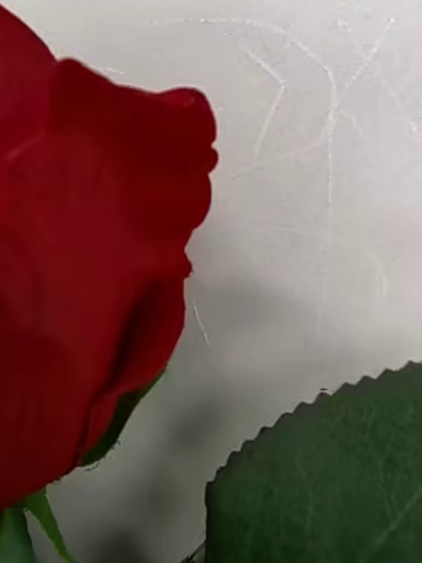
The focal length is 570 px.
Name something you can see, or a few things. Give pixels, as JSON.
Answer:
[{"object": "green leaf", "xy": [371, 530]}]

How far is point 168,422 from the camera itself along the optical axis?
111 mm

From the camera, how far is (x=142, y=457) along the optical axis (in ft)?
0.366

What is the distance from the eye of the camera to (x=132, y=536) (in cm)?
11.2

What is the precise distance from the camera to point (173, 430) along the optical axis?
4.38 inches

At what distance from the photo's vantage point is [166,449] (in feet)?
0.365
